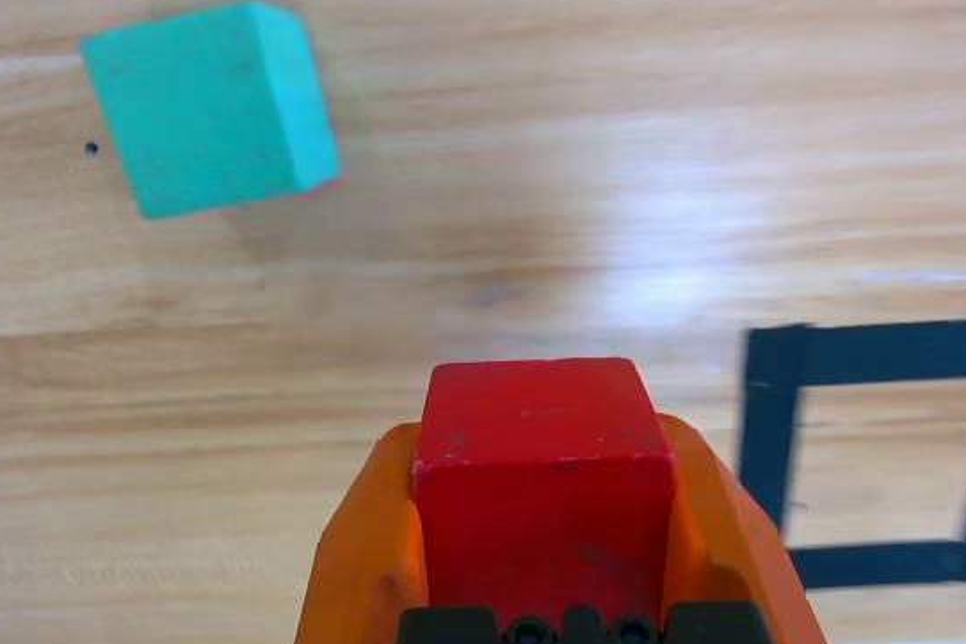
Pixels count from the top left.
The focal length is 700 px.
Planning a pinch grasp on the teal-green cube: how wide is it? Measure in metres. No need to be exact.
0.05 m

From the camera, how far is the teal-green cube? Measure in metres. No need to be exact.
0.15 m

